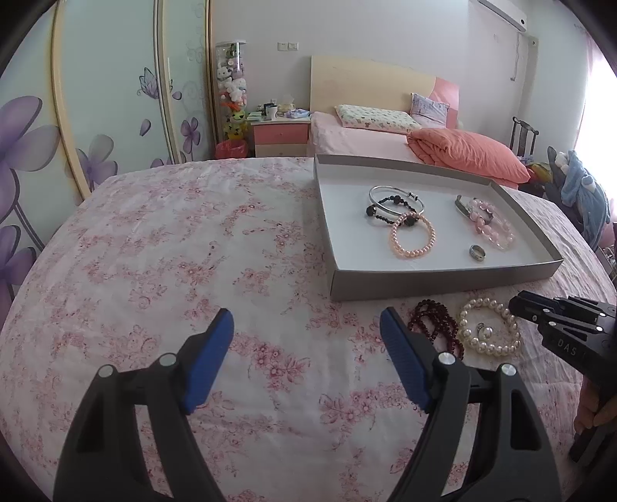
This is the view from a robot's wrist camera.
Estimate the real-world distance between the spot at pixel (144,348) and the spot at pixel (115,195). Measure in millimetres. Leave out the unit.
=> 308
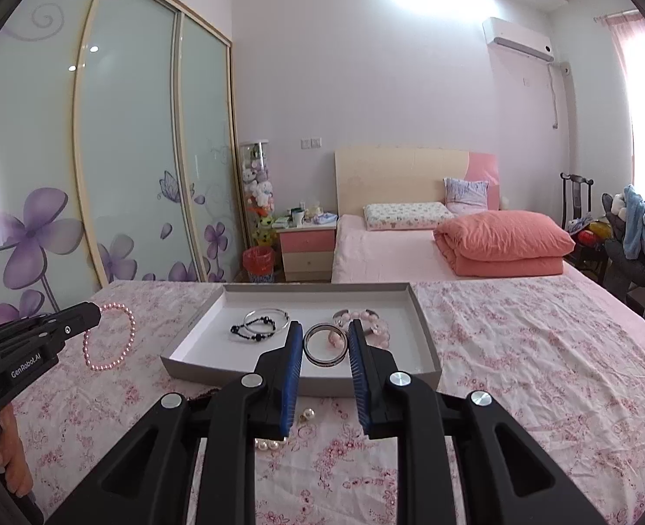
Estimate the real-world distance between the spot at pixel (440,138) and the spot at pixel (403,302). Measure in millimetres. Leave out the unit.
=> 2150
